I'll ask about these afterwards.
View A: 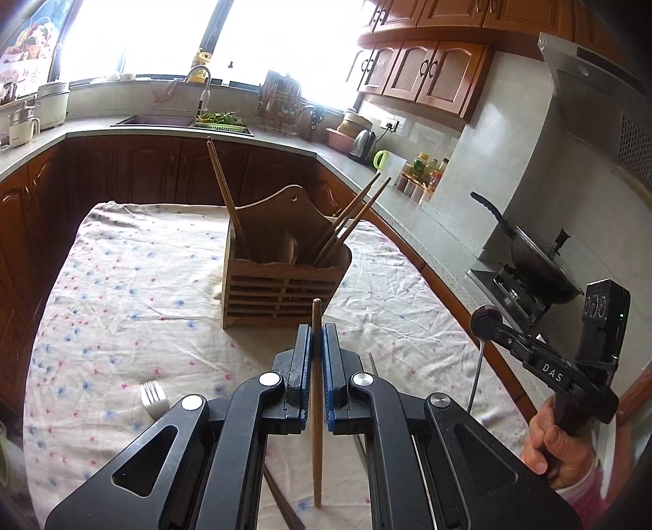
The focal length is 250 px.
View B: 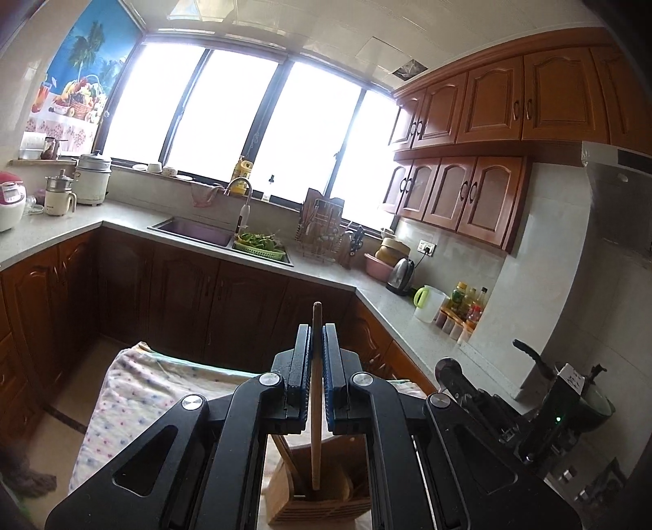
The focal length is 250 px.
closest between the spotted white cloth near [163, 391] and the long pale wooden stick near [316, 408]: long pale wooden stick
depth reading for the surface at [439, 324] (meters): 1.12
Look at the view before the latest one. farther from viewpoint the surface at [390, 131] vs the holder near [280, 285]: surface at [390, 131]
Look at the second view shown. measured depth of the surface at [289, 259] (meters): 1.41
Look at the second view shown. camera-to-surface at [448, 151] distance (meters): 1.12
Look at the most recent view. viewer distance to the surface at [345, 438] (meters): 0.24
